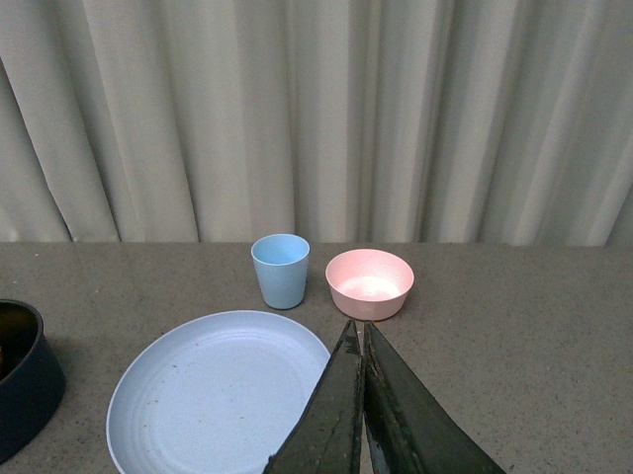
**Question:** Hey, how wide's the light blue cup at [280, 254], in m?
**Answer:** Somewhere near 0.06 metres.

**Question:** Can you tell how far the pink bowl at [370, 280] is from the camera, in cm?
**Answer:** It's roughly 59 centimetres from the lens.

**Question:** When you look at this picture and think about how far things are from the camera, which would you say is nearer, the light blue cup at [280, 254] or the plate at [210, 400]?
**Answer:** The plate is in front.

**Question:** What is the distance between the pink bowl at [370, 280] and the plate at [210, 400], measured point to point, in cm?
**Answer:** 28 centimetres

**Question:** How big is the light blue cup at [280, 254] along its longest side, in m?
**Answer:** Best guess, 0.10 metres.

